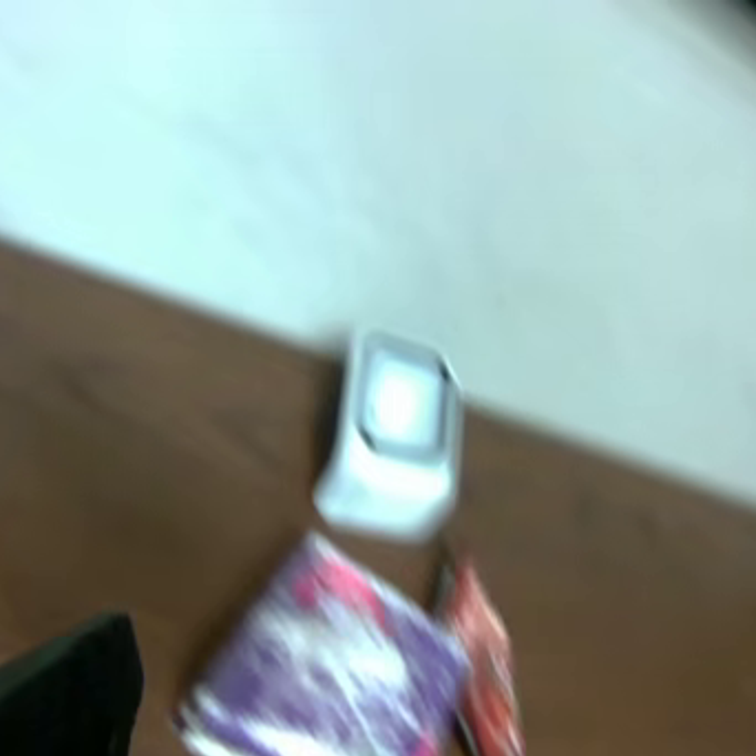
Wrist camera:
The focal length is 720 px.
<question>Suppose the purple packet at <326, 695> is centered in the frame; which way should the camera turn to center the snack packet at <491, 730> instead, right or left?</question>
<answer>Right</answer>
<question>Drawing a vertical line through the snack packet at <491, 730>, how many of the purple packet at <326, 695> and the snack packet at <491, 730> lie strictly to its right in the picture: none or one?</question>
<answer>None</answer>
